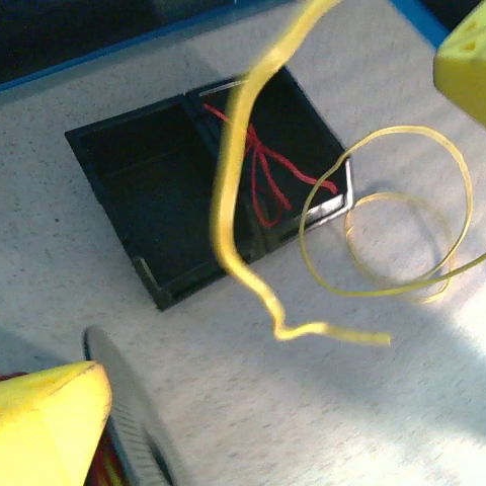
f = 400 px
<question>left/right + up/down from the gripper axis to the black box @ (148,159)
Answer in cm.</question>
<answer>The gripper should go 17.8cm left and 4.6cm down.</answer>
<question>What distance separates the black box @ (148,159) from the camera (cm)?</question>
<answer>Approximately 44.6cm.</answer>
